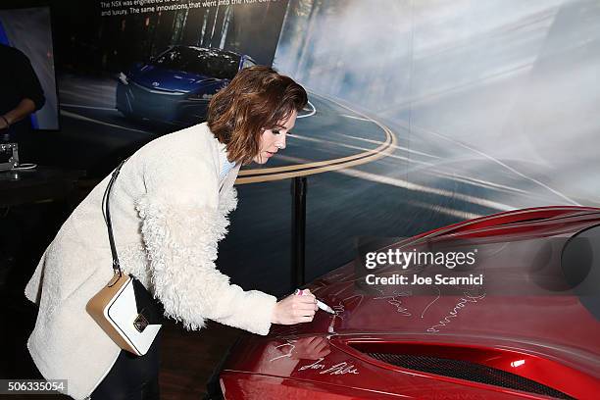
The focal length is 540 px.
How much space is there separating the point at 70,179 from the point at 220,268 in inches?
44.6

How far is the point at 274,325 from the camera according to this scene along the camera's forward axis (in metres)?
1.25

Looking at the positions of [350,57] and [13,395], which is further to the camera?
[350,57]

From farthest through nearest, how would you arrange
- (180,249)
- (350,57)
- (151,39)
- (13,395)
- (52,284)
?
1. (151,39)
2. (350,57)
3. (13,395)
4. (52,284)
5. (180,249)

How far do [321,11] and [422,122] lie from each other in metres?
0.94

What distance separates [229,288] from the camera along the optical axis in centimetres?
108

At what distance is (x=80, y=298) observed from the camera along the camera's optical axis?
1236 mm

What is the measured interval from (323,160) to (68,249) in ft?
7.59

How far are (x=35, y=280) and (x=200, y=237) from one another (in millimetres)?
624

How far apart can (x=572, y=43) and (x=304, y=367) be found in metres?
2.49

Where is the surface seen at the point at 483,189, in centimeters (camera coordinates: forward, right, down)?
(303, 102, -6)

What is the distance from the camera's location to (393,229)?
3273 millimetres

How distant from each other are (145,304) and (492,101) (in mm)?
2342

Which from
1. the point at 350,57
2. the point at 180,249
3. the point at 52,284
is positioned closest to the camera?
the point at 180,249

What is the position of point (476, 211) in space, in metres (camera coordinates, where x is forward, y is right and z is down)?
(3.07, 1.00, 0.06)

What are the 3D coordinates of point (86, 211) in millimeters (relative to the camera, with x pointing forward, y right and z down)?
(1283, -502, 27)

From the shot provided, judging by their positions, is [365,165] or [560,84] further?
[365,165]

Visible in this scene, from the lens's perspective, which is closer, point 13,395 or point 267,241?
point 13,395

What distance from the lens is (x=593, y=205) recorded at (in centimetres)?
282

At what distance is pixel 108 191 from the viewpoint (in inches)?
49.2

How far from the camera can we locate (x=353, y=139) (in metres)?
3.38

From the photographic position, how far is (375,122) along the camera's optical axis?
10.7ft

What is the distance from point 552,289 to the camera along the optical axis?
1263 mm
